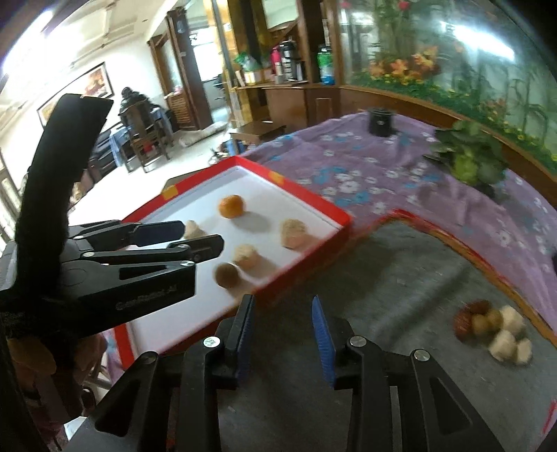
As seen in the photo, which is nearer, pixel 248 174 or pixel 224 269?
pixel 224 269

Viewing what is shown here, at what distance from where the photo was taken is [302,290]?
0.194m

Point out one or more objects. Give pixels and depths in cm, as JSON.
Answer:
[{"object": "grey mat", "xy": [400, 278], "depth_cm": 18.5}]

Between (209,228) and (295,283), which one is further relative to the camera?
(209,228)

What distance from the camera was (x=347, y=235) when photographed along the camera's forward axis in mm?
211

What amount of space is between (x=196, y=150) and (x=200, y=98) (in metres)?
1.252

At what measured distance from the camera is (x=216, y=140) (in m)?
2.628

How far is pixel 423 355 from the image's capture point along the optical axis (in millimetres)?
61

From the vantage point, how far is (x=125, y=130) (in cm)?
221.9

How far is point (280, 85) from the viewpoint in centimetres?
124.8

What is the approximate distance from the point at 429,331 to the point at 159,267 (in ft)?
0.686

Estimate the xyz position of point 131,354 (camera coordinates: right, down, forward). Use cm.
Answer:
(-14.5, 10.4, 15.2)

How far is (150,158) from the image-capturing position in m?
2.652

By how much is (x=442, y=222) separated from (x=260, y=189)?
261mm

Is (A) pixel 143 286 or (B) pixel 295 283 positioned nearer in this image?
(A) pixel 143 286

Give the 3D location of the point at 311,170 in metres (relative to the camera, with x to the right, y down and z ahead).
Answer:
(0.051, -0.127, 0.337)

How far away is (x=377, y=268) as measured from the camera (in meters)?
0.196

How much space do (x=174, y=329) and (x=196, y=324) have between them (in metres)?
0.025
